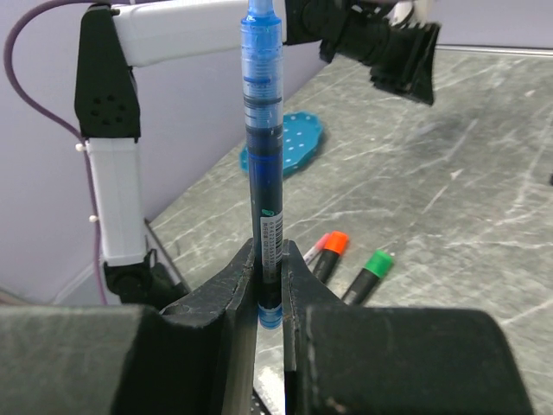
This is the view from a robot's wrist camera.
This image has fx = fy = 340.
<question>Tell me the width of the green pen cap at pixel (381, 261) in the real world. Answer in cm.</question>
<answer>2.8 cm</answer>
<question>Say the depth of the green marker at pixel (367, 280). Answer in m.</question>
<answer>0.444 m</answer>
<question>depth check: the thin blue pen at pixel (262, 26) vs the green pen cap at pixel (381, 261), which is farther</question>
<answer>the green pen cap</answer>
